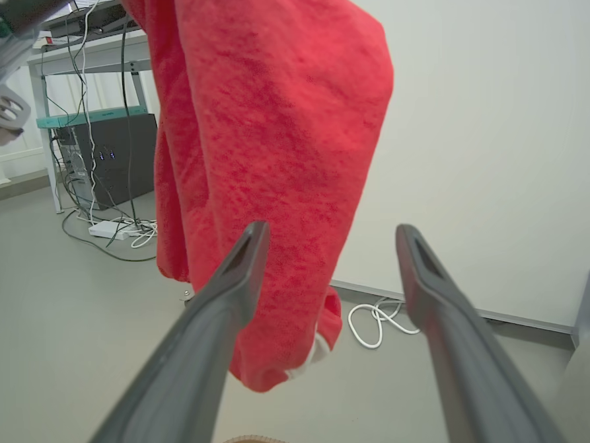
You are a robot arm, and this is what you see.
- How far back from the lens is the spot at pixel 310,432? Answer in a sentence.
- From where the picture was taken, the spot at pixel 310,432 is about 597 mm away.
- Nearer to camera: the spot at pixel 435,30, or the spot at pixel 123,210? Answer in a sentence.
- Of the two, the spot at pixel 435,30 and the spot at pixel 123,210, the one nearest the camera is the spot at pixel 435,30.
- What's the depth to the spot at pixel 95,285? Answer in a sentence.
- Looking through the camera, the spot at pixel 95,285 is about 1163 mm away.
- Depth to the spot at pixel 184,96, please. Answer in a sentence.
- The spot at pixel 184,96 is at a depth of 134 mm.
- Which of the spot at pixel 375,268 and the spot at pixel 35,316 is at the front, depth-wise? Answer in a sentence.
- Between the spot at pixel 375,268 and the spot at pixel 35,316, the lens is nearest to the spot at pixel 375,268.
